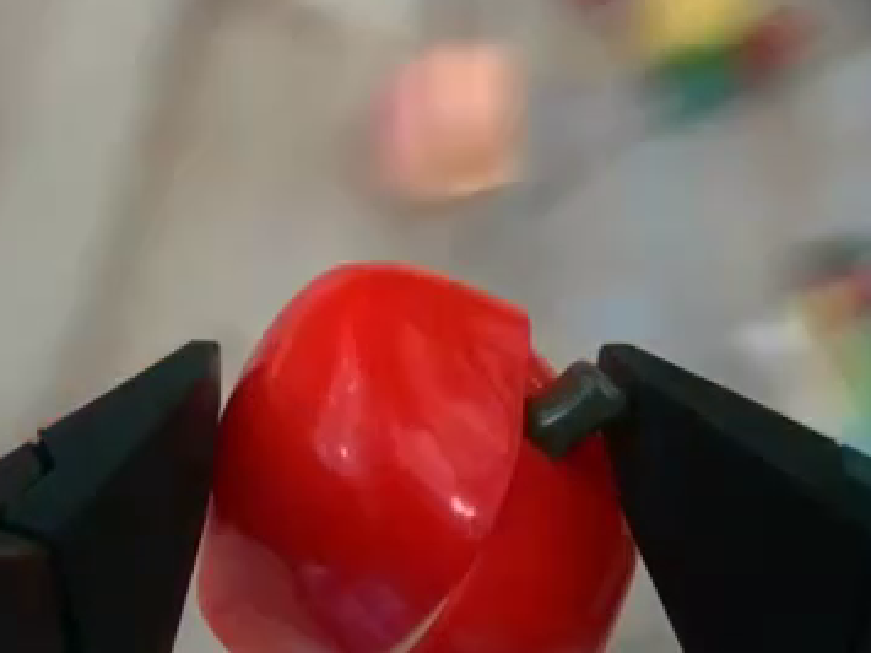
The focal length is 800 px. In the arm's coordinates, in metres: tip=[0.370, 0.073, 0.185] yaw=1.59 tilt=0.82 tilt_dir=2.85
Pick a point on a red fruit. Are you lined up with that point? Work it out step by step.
Red fruit: at (403, 477)
Spot straight below the gripper: (411, 376)
Gap right in the picture: about -0.009 m
Gap up in the picture: about -0.016 m
Picture right, in the arm's axes = (cos(yaw), sin(yaw)) = (cos(1.59), sin(1.59)) = (-0.019, 1.000)
Picture up, in the arm's axes = (-sin(yaw), cos(yaw)) = (-1.000, -0.019)
Move = gap right * picture right + gap up * picture up = -0.009 * (-0.019, 1.000) + (-0.016) * (-1.000, -0.019) = (0.016, -0.009) m
Goal = tip + move = (0.370, 0.073) + (0.016, -0.009) = (0.386, 0.064) m
Length of the move = sqrt(0.016^2 + (-0.009)^2) = 0.018 m
Lined up (within 0.02 m)? 0.018 < 0.02, so yes
